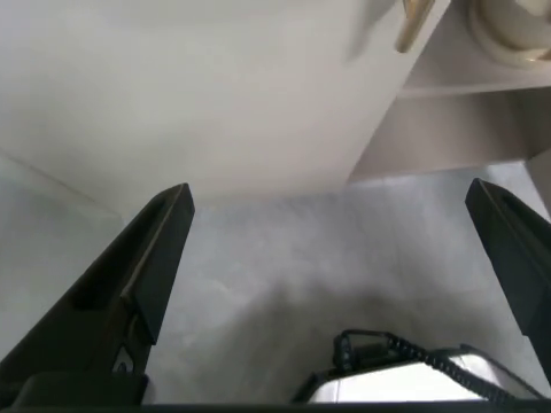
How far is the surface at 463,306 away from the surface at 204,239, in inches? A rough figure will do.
23
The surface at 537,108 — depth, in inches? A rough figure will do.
28
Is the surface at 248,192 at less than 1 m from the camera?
Yes
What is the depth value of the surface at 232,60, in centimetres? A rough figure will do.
31
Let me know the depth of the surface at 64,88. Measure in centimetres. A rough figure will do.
32
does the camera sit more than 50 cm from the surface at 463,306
Yes
